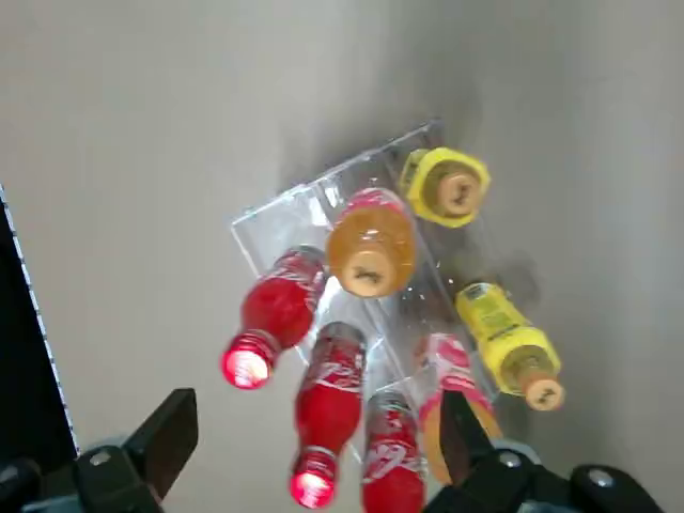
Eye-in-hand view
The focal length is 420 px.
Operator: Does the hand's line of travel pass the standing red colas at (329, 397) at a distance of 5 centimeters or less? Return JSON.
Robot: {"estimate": false}
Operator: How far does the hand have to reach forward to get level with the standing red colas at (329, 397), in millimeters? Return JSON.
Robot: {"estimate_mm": 130}
